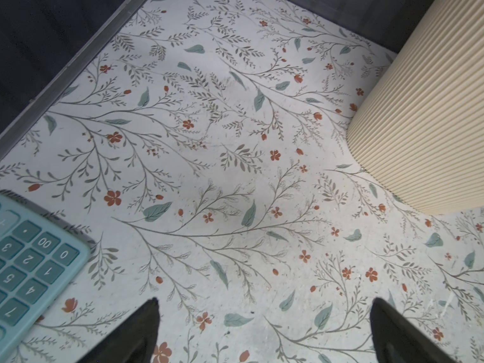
Prompt: how much to nudge the hand left or right for the teal calculator near column 21, row 259
Reply in plain English.
Response: The lateral shift required before the jaws line up with the teal calculator near column 21, row 259 is 22.1 centimetres to the left.

Prompt: How far must the jaws travel forward to reach the level of the teal calculator near column 21, row 259? Reply in plain English.
Response: Depth-wise, along the approach, the teal calculator near column 21, row 259 lies in front of the fingers by 9.0 centimetres.

